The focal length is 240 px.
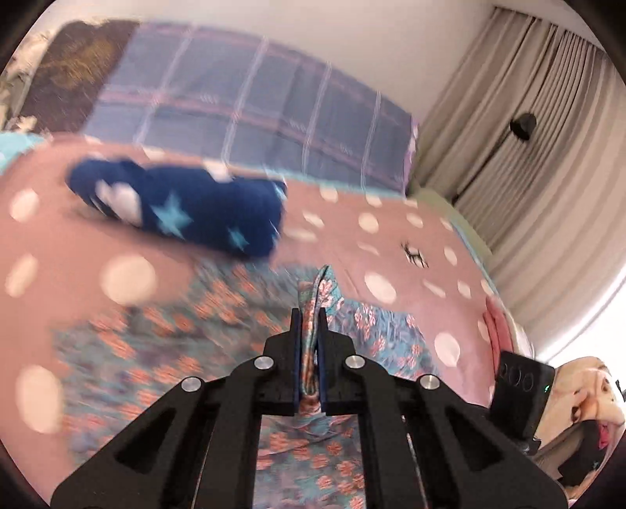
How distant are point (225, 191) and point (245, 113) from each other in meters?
0.635

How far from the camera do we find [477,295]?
633mm

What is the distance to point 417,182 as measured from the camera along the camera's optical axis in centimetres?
140.3

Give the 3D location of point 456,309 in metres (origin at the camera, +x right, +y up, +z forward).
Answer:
(0.346, -0.128, 0.485)

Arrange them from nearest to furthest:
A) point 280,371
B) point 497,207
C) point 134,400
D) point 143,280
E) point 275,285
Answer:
1. point 280,371
2. point 134,400
3. point 143,280
4. point 275,285
5. point 497,207

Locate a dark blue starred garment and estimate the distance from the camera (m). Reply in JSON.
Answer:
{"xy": [187, 208], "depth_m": 0.268}

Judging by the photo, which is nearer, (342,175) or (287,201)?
(287,201)

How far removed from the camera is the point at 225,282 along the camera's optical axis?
28.3cm

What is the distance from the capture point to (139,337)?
186mm

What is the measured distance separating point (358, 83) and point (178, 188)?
41.78 inches

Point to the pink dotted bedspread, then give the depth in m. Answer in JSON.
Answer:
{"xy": [391, 243], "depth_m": 0.713}

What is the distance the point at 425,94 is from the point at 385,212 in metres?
1.049

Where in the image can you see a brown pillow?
(74, 70)

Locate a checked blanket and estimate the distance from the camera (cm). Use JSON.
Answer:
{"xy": [253, 106], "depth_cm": 74.1}

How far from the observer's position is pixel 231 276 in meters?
0.293

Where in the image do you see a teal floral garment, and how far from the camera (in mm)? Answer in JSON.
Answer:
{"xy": [219, 340], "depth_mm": 231}

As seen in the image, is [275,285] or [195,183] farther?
[275,285]

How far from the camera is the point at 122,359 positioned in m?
0.160

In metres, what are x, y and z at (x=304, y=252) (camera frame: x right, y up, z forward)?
(-0.010, 0.004, 0.415)

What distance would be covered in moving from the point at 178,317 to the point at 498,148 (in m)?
1.533

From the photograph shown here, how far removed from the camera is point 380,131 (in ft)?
3.440

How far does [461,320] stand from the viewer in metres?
0.456
